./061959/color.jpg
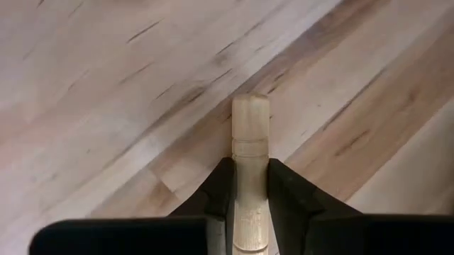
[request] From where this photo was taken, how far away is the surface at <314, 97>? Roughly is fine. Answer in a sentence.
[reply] That's 107 mm.
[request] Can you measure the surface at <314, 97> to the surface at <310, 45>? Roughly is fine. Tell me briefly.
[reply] Approximately 23 mm.
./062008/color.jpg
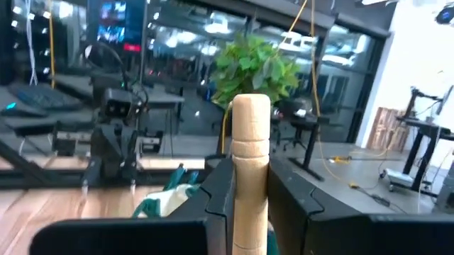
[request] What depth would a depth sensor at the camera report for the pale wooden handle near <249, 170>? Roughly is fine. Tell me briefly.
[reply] 98 mm.
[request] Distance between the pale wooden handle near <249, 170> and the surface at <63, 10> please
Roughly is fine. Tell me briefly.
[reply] Somewhere around 3976 mm.
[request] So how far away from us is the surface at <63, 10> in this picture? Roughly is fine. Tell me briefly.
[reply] Estimated at 2998 mm.
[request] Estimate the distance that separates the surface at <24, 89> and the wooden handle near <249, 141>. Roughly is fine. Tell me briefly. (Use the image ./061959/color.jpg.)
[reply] Straight line: 89 mm.
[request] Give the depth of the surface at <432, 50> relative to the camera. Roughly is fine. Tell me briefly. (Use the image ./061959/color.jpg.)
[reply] 118 mm from the camera.
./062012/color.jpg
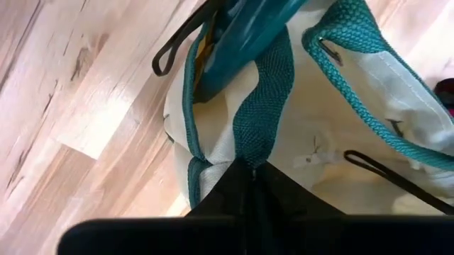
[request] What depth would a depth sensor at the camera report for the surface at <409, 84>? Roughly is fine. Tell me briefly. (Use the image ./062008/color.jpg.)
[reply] About 4670 mm from the camera.
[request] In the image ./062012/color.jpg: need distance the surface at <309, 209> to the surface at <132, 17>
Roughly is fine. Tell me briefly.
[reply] About 203 mm, straight-line.
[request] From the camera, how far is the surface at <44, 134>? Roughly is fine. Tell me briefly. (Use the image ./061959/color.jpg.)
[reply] Roughly 87 mm.
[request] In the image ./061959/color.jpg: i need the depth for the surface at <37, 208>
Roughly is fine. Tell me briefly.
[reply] 89 mm.
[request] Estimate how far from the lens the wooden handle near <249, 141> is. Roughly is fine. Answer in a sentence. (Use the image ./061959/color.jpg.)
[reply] The wooden handle near <249, 141> sits about 97 mm away.
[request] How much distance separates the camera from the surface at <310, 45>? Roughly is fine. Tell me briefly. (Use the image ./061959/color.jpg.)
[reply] 105 mm or so.
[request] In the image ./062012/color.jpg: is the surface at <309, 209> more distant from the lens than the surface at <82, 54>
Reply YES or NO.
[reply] NO
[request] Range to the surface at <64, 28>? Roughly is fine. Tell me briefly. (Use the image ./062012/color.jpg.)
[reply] 183 mm, roughly.
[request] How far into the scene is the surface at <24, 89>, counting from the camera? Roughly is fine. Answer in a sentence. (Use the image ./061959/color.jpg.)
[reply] Its depth is about 85 mm.
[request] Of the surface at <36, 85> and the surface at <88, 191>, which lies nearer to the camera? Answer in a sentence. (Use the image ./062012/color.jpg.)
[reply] The surface at <36, 85> is closer to the camera.
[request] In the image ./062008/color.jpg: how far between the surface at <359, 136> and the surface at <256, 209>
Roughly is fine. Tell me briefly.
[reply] Around 5918 mm.
